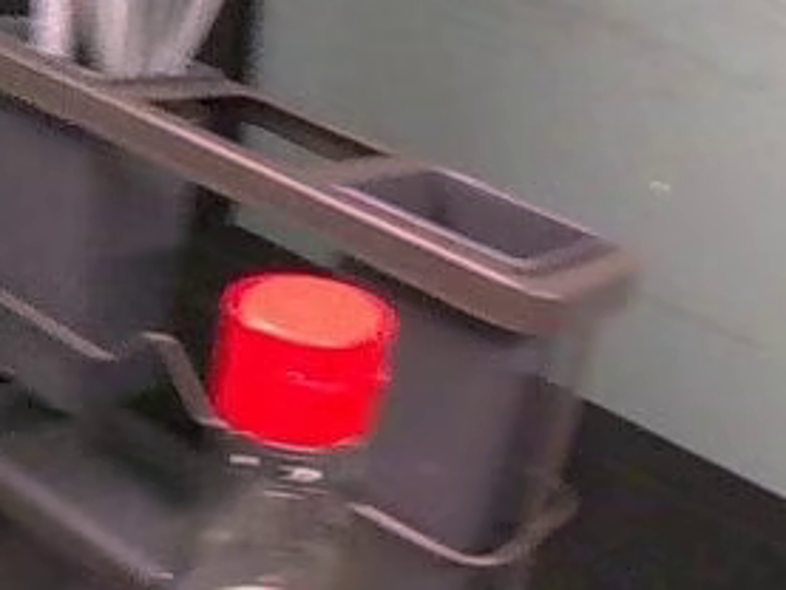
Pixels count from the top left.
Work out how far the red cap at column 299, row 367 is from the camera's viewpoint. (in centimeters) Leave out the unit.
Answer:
19.3
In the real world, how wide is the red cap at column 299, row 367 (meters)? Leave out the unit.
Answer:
0.031
